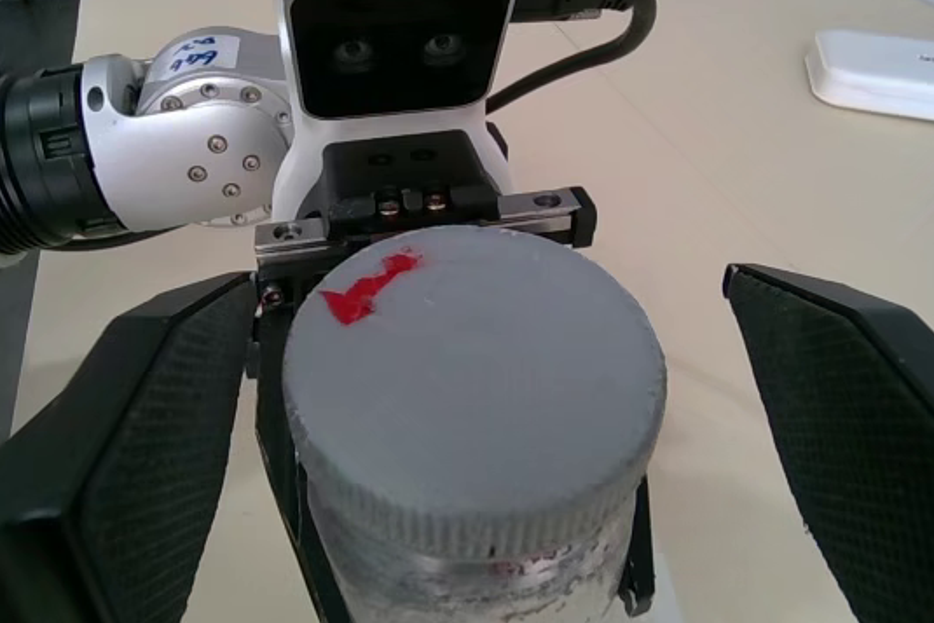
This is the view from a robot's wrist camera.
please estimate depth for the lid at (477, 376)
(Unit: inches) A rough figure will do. I'd say 3 in.
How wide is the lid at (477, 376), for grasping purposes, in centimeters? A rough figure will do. Maybe 4 cm.
